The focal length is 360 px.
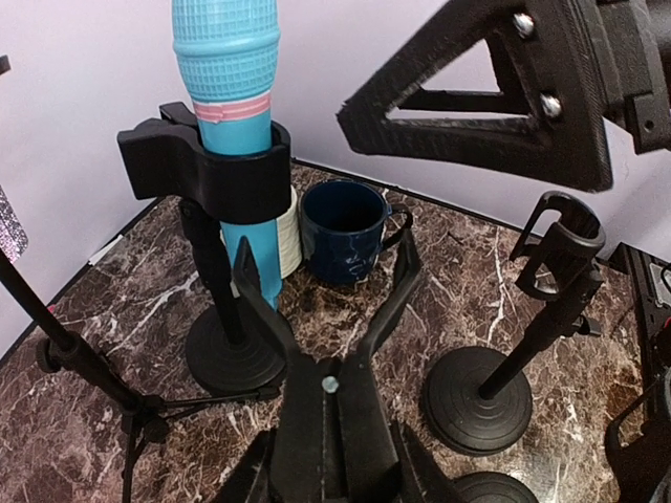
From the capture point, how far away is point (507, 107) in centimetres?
15.3

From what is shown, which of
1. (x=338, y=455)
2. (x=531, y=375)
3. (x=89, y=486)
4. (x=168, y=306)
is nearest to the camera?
(x=338, y=455)

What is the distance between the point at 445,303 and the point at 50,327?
0.365 m

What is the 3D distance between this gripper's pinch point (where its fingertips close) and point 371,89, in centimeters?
10.2

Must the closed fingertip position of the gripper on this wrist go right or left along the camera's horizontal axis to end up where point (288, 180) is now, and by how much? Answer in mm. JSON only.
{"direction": "left", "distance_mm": 22}

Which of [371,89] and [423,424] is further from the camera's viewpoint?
[423,424]

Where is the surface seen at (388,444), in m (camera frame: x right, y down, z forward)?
(0.014, 0.044, 0.074)

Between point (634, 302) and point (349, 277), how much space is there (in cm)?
41.9

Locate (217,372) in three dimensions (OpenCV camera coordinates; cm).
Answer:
(-9.9, 10.9, 30.5)

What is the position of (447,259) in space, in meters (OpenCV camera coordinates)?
(0.149, 0.008, 0.432)

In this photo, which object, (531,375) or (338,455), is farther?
(531,375)

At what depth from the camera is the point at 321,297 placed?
388 millimetres

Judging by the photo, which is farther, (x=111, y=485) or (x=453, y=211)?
(x=453, y=211)

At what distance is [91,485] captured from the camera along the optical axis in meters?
0.228

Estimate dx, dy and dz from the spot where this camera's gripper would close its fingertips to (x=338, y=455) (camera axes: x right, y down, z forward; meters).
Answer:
(0.000, -0.006, -0.016)

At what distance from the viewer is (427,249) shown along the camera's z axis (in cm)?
44.2

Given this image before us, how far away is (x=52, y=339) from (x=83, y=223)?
1.049 feet

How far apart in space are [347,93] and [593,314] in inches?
19.04

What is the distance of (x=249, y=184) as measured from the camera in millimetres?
162

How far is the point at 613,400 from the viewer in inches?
11.32

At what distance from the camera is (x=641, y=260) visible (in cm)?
43.8

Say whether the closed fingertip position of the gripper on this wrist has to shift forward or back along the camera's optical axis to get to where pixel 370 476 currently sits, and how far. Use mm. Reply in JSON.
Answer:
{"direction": "back", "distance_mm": 24}

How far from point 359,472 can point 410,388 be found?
269 mm

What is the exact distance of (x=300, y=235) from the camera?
39.6 cm

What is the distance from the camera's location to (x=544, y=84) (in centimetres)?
6.7

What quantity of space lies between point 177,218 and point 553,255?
45.5cm

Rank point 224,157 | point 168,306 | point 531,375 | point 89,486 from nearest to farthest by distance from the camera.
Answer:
point 224,157
point 89,486
point 531,375
point 168,306
